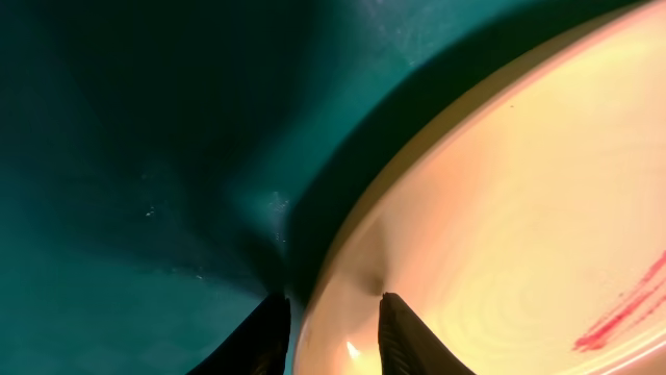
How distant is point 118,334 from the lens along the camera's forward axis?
0.315ft

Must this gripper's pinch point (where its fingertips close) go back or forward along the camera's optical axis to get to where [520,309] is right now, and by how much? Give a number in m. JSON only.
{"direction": "forward", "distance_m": 0.031}

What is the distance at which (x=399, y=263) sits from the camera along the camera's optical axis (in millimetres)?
97

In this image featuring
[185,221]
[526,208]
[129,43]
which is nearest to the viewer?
[129,43]

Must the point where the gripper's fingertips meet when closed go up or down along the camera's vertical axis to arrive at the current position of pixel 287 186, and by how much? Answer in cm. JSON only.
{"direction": "up", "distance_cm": 3.4}

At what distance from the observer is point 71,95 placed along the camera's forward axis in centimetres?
6.2

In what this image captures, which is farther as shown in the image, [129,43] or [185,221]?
[185,221]

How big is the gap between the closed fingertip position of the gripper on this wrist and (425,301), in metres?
0.032

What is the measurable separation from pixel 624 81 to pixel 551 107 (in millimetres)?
22

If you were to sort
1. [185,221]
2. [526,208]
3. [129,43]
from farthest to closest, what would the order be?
1. [526,208]
2. [185,221]
3. [129,43]

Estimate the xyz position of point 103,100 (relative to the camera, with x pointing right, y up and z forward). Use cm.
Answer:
(-4.4, 1.7, 6.4)

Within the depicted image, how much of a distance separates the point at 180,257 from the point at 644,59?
0.422 ft

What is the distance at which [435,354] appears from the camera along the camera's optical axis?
61mm

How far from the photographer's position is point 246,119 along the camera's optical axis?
0.071 meters

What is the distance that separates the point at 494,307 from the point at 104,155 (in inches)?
5.01

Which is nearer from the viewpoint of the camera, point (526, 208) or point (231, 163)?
point (231, 163)

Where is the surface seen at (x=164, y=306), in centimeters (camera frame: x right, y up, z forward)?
(-4.7, -3.3, 9.4)

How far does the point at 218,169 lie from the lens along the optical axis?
0.075 metres

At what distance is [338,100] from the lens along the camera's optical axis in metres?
0.071

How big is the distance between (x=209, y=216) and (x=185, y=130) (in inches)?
0.85

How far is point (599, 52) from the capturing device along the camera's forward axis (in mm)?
81

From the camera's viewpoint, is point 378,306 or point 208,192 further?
point 378,306

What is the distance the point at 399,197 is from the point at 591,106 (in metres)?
0.057

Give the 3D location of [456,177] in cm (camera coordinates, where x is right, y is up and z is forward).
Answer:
(3.2, 0.3, 9.0)

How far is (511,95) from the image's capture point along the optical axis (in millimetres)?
81

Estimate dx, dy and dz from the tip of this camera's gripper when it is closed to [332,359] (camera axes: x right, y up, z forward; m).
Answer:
(0.000, -0.022, 0.014)

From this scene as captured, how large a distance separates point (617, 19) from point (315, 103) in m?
0.074
